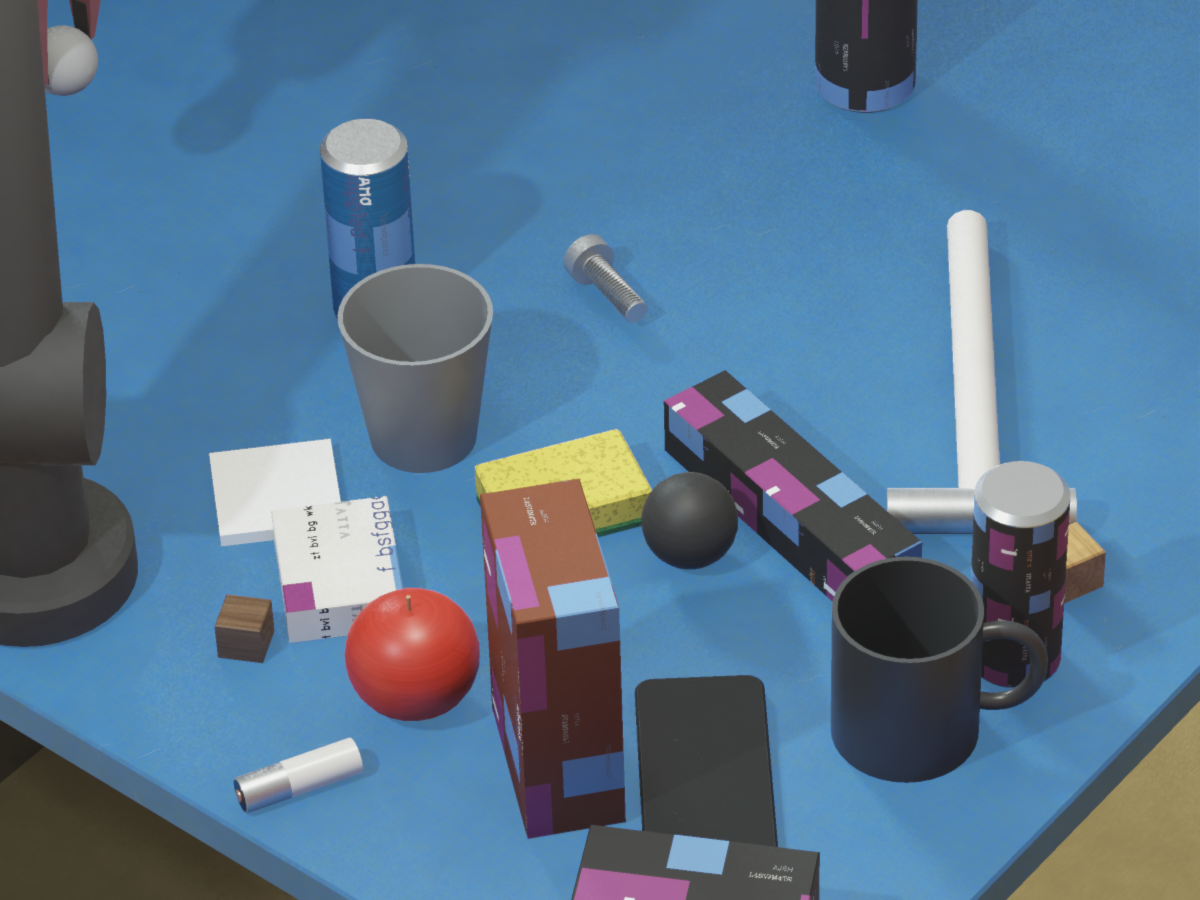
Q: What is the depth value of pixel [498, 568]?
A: around 2.49 metres
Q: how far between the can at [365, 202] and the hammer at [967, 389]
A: around 0.38 metres
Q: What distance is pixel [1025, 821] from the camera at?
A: around 2.56 metres
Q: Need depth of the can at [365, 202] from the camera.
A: around 2.80 metres
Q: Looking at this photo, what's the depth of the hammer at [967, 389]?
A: around 2.79 metres
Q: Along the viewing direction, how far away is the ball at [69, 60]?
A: around 2.80 metres
